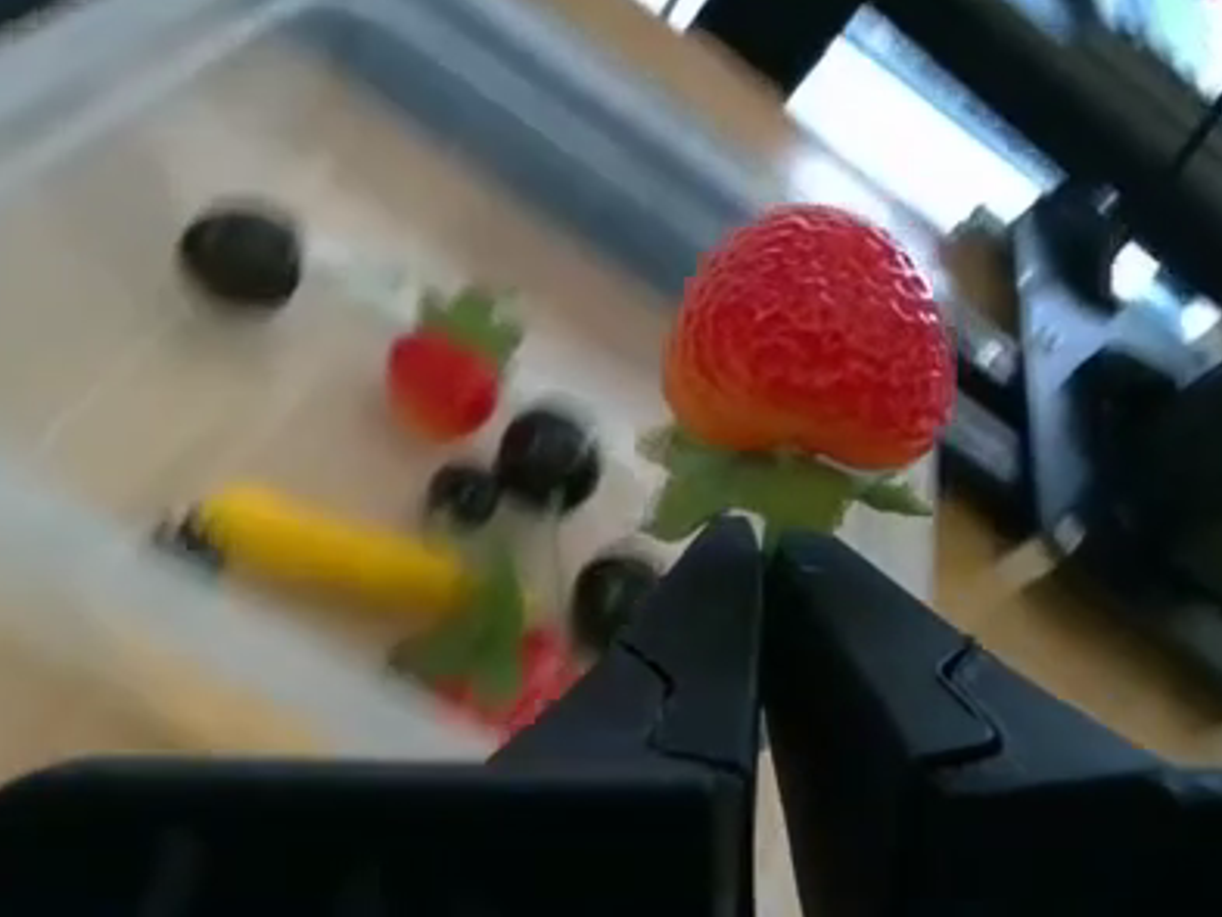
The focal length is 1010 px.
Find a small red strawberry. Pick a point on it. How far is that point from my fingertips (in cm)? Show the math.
Where the fingertips would meet: pixel (737, 551), depth ≈ 11.0 cm
Small red strawberry: pixel (452, 359), depth ≈ 23.0 cm
Ahead = object depth - fingertip depth = 23.0 - 11.0 = 12.0 cm
Right of the fingertips ≈ -5.4 cm
Down from the fingertips ≈ -2.3 cm
Total distance = sqrt(ahead^2 + right^2 + down^2) = sqrt(12.0^2 + (-5.4)^2 + (-2.3)^2) = 13.4 cm
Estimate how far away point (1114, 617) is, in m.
0.32
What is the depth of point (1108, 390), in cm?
37.0
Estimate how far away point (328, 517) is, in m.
0.20
